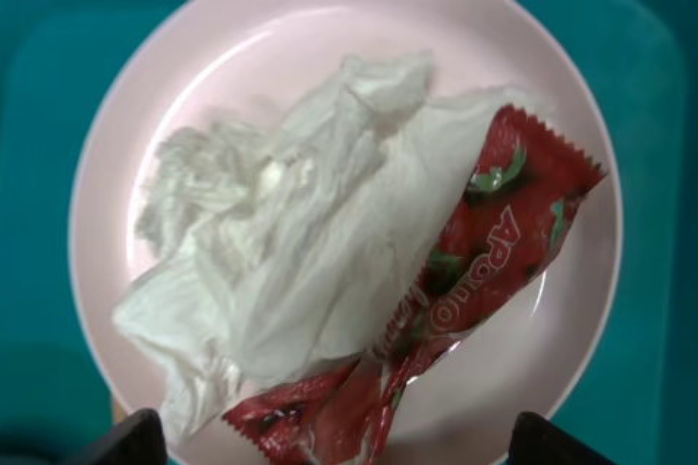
- In tool terms, how much left/right and up/down until the tool tip points at the teal tray @ (672, 56) (centimeters)? Leave out the unit. Count left and down as positive.
= -10.6, -6.8
- Is the wrapper @ (317, 423) positioned less than 2 cm from the arm's fingertips? (Y/N)
= N
- How far does the hand need to go straight ahead to be even with the teal tray @ (672, 56) (centimeters)? Leave out the unit.
= 9.1
